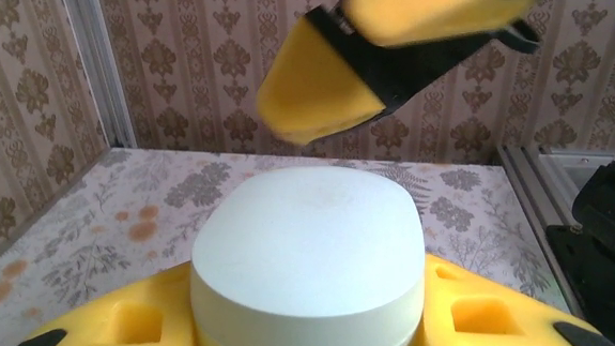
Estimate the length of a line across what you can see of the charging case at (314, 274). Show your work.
True size ≈ 3.5 cm
Edges: (190, 274), (423, 274)
Apparent size = 423 − 190 = 233 px
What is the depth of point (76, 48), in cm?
74.0
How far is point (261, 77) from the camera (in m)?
0.749
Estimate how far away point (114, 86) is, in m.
0.799
